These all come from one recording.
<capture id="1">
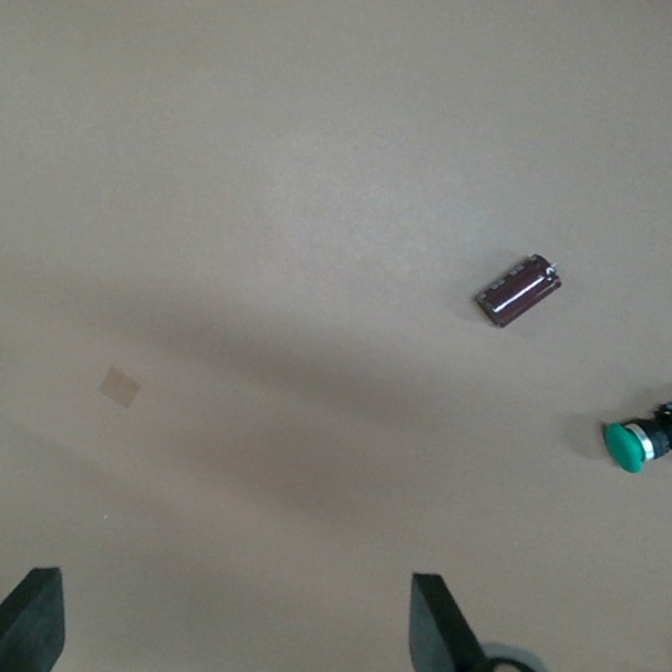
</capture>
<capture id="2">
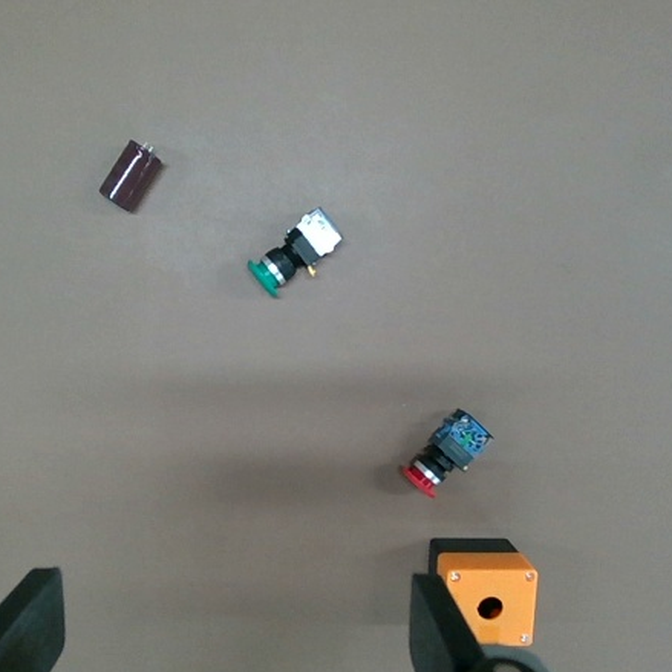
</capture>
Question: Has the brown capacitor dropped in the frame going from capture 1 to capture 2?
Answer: No

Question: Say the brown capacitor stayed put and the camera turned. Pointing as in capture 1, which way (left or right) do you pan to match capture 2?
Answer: Right

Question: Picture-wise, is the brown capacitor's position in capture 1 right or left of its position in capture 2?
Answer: Right

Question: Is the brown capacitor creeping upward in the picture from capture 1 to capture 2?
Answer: Yes

